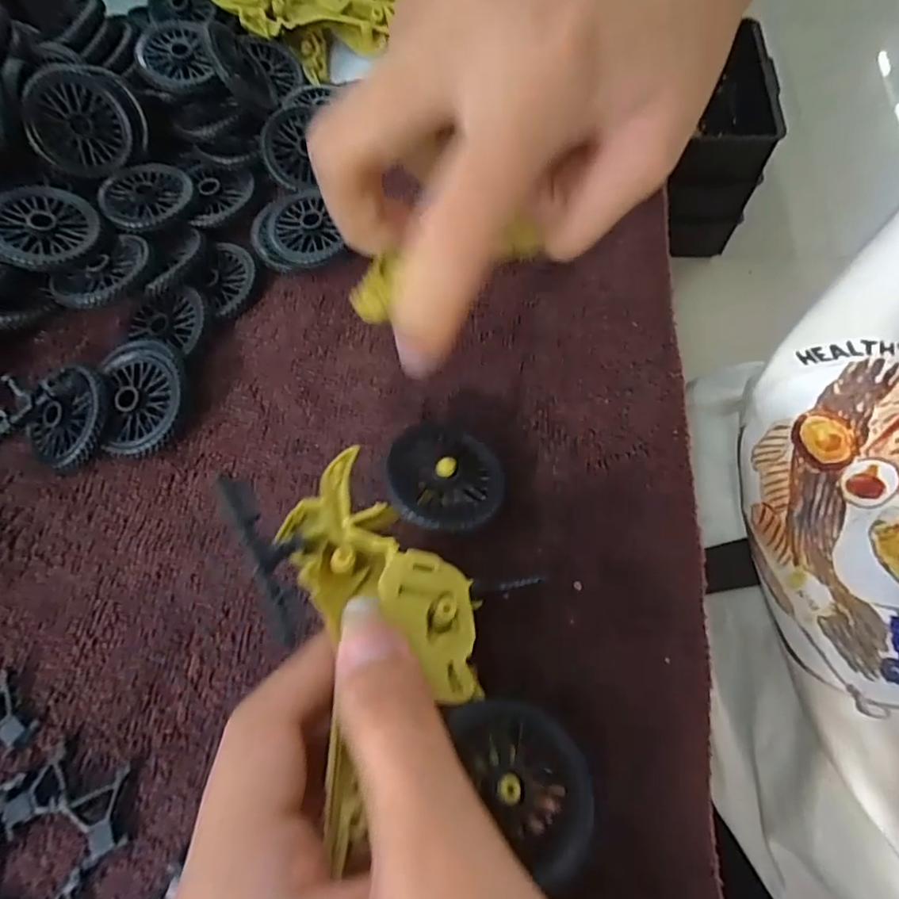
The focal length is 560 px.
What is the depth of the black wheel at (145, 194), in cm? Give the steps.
Edges: (96, 198), (194, 198)
Physical size ≈ 4.0 cm
Apparent size = 194 - 96 = 98 px
Distance from the camera = focal length * physical size / apparent size = 560 * 4.0 / 98 = 22.9 cm
